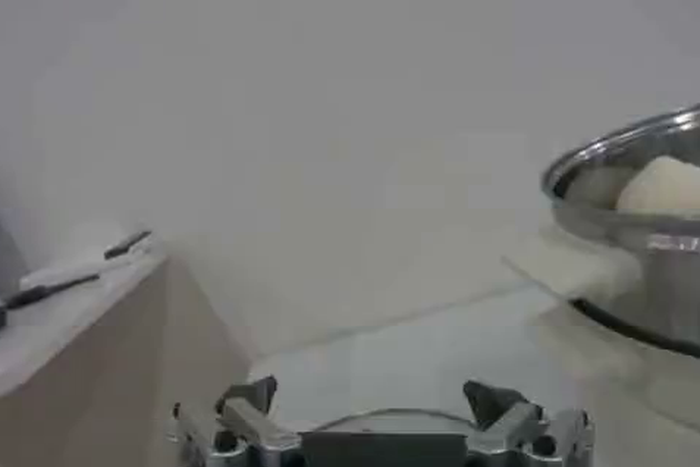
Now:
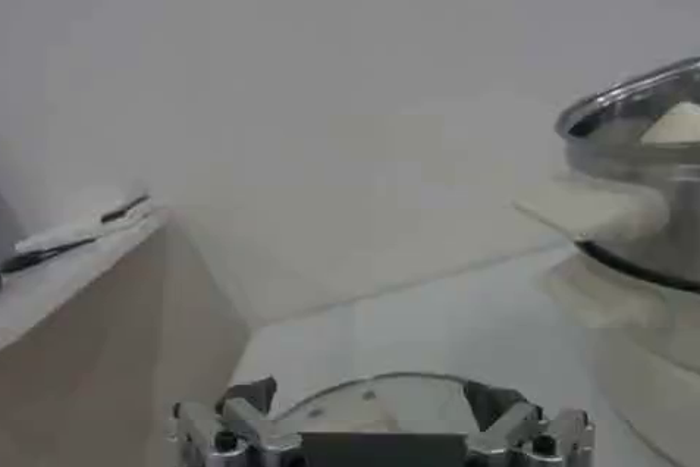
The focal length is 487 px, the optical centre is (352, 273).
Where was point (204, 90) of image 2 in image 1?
[206, 131]
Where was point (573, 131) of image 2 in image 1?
[557, 186]
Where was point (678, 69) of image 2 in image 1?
[655, 123]
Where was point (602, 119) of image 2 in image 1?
[585, 169]
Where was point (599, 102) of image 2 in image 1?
[581, 155]
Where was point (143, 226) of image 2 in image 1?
[144, 263]
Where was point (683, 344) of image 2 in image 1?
[663, 396]
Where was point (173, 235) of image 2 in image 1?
[173, 270]
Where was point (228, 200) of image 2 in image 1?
[228, 236]
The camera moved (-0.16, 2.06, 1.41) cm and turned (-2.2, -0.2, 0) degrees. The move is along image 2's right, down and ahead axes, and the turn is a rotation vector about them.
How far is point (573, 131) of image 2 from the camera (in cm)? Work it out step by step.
Match in image 1: (557, 186)
Lens distortion: small
Without the rotation = (557, 186) rotated by (2.2, 0.2, 0) degrees = (561, 166)
Shift in y = 166 - 131 = 35 px
Pixels from centre = 166 - 273 = -107 px
Depth = (focal length * move down - pixels from centre * move ahead) / shift = (487 * 2.06 - (-107) * 1.41) / 35 = (1003.22 - (-150.87)) / 35 = 1154.09 / 35 = 33.0 cm
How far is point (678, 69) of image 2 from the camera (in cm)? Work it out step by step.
Match in image 1: (655, 123)
Lens distortion: small
Without the rotation = (655, 123) rotated by (2.2, 0.2, 0) degrees = (661, 102)
Shift in y = 102 - 69 = 33 px
Pixels from centre = 102 - 273 = -171 px
Depth = (focal length * move down - pixels from centre * move ahead) / shift = (487 * 2.06 - (-171) * 1.41) / 33 = (1003.22 - (-241.11)) / 33 = 1244.33 / 33 = 37.7 cm
